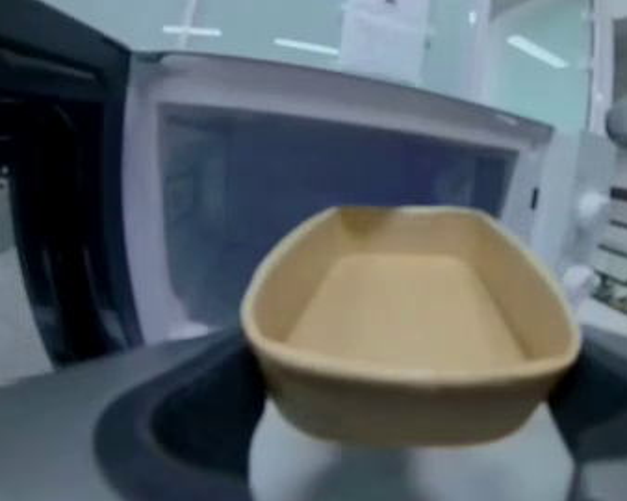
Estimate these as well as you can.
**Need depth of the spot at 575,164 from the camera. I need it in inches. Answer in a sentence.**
In this image, the depth of the spot at 575,164 is roughly 6.4 in.

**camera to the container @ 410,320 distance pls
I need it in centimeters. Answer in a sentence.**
Along the camera's viewing axis, the container @ 410,320 is 13.5 cm out.

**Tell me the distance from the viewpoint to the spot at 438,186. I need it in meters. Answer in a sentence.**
Measured from the camera, the spot at 438,186 is 0.319 m away.

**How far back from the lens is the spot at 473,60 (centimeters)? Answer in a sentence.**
The spot at 473,60 sits 81.6 cm from the camera.

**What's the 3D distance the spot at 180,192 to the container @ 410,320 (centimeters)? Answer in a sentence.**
The direct distance between the spot at 180,192 and the container @ 410,320 works out to 29.3 cm.

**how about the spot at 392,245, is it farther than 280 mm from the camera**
nope

